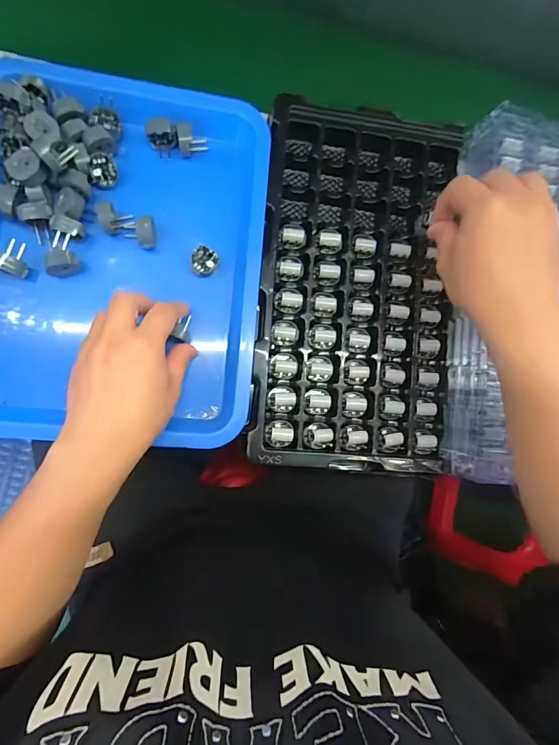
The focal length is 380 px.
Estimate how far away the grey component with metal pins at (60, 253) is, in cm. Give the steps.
Edge pixels: (57, 231), (57, 278)
Real size ~ 4.3 cm
Size in the image = 278 - 231 = 47 px
Distance from the camera = focal length * real size / size in the image = 380 * 4.3 / 47 = 34.8 cm
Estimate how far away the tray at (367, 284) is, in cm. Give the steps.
Edge pixels: (369, 111), (340, 469)
Real size ~ 36.6 cm
Size in the image = sqrt((369 - 340)**2 + (469 - 111)**2) = 359 px
Distance from the camera = focal length * real size / size in the image = 380 * 36.6 / 359 = 38.7 cm
